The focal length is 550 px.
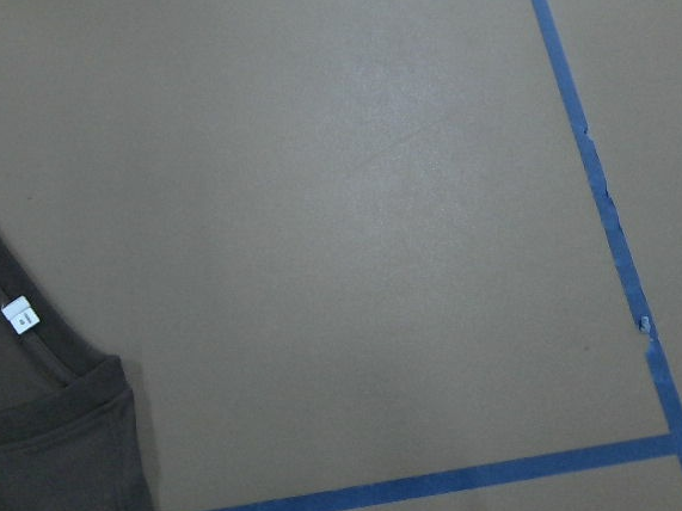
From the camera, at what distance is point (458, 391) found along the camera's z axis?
0.282m

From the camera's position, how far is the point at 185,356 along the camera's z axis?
0.288 metres

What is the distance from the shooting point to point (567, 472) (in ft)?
0.881

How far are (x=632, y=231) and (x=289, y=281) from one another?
193mm

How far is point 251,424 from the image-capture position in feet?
0.906

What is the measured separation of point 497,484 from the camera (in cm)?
26.7

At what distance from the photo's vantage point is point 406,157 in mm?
326

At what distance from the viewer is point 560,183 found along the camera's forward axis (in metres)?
0.320

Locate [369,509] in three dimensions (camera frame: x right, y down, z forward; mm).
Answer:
(14, 122, 263)

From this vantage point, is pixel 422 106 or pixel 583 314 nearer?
pixel 583 314

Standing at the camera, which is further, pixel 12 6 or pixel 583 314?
pixel 12 6

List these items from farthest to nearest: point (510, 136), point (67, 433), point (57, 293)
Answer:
point (510, 136) → point (57, 293) → point (67, 433)

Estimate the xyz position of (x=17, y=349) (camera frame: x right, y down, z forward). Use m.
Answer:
(-0.171, 0.050, 0.289)

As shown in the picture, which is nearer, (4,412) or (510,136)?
(4,412)

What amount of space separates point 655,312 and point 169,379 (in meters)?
0.258

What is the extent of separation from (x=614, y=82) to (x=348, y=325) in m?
0.223

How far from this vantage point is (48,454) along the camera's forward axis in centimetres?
27.2

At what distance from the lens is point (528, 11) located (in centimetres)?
36.1

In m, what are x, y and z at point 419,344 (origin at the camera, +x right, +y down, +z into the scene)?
(0.041, 0.047, 0.290)

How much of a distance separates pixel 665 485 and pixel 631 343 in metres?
0.070

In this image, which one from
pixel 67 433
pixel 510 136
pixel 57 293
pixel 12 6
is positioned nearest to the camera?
pixel 67 433

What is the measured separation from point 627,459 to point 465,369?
8.8cm

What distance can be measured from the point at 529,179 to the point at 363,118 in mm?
104
